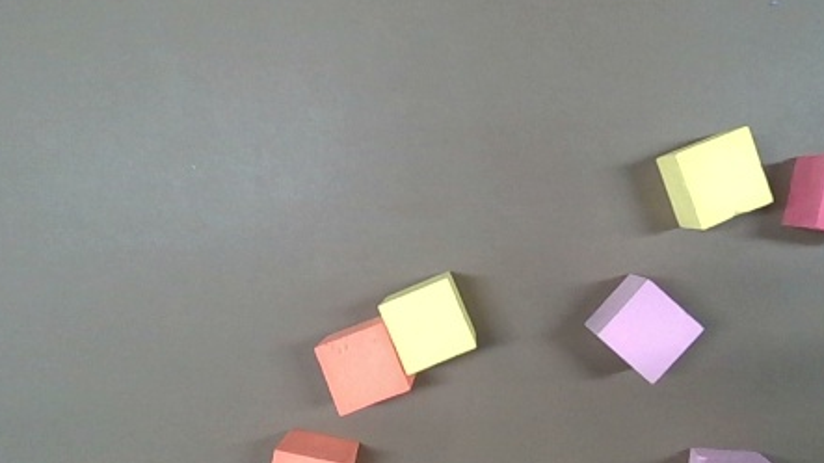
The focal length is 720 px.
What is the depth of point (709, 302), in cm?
62.3
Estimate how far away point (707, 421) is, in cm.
63.3
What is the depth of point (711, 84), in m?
0.605
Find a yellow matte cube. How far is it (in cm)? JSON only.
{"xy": [426, 318], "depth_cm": 56.7}
